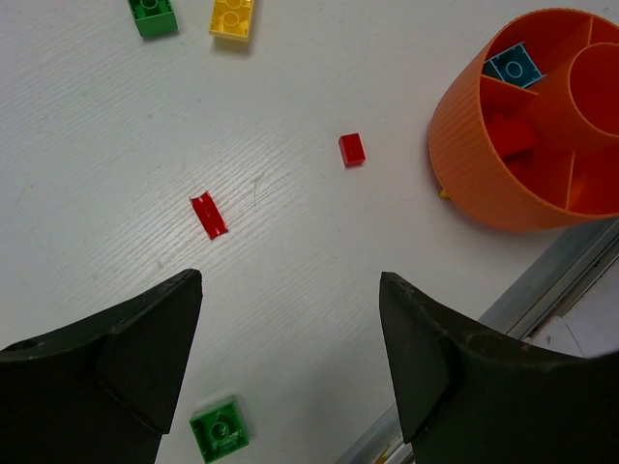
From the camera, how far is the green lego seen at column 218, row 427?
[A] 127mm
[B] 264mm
[B]
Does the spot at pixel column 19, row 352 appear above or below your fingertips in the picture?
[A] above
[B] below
[B]
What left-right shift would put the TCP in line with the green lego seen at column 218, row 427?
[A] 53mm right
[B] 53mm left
[B]
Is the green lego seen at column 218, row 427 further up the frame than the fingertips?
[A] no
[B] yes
[A]
